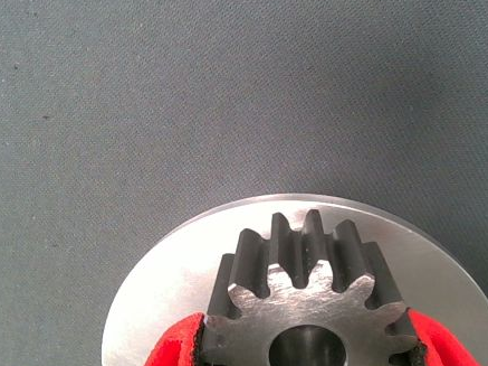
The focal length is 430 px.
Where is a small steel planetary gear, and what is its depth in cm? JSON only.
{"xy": [317, 315], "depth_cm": 7.8}
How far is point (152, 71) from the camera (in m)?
0.12
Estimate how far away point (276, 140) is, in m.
0.12
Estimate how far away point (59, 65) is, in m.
0.12
